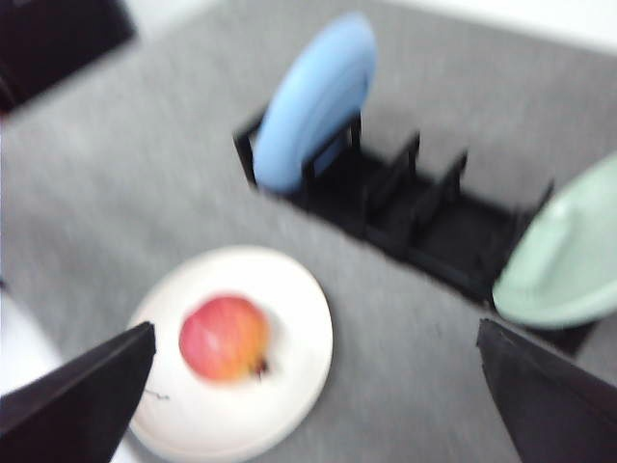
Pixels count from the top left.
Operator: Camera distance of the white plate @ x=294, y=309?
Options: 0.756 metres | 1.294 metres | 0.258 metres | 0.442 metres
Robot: 0.442 metres
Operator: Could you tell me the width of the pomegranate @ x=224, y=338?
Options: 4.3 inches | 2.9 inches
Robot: 2.9 inches
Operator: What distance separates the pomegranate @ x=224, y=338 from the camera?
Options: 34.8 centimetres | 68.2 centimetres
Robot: 34.8 centimetres
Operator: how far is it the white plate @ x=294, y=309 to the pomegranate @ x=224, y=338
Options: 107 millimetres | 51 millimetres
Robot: 107 millimetres
